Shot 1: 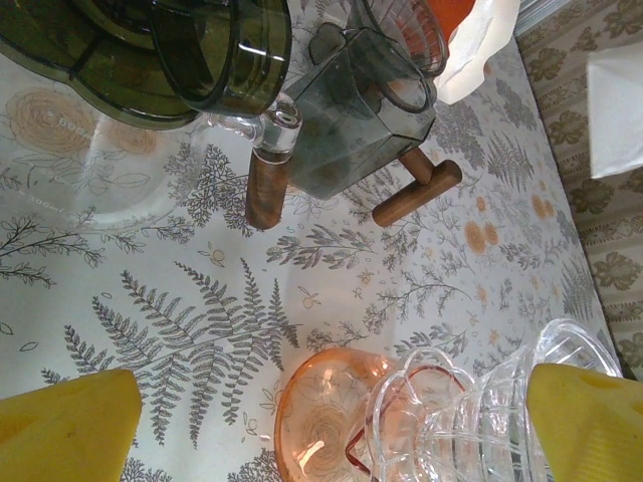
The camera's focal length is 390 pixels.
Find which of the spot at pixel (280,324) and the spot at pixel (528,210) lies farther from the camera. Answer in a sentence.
The spot at pixel (528,210), it's more distant.
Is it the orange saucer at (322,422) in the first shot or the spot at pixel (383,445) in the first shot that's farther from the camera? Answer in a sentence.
The orange saucer at (322,422) in the first shot lies farther out.
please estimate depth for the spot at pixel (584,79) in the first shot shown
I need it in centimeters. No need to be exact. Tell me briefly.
72 cm or so.
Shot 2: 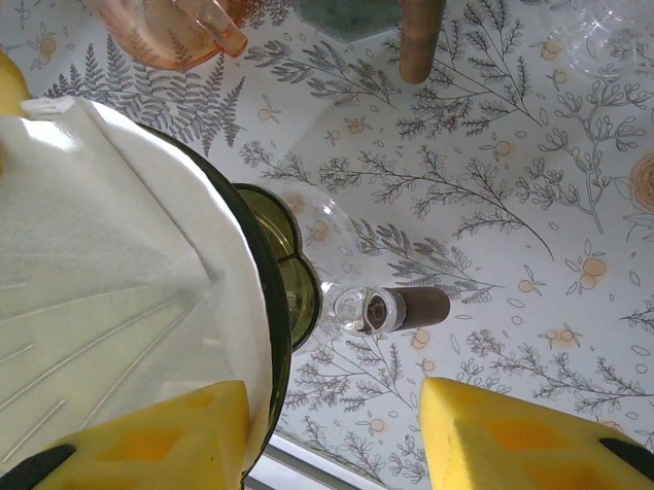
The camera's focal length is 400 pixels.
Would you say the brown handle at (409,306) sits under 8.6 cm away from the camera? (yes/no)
No
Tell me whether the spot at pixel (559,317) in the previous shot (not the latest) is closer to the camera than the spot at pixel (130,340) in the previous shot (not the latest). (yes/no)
No
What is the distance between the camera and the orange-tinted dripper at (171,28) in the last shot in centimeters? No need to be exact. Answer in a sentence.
It's 29 cm away.
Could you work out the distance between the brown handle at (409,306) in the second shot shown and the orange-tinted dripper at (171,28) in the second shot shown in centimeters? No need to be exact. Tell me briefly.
Somewhere around 26 cm.
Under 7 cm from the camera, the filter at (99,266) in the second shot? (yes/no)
No
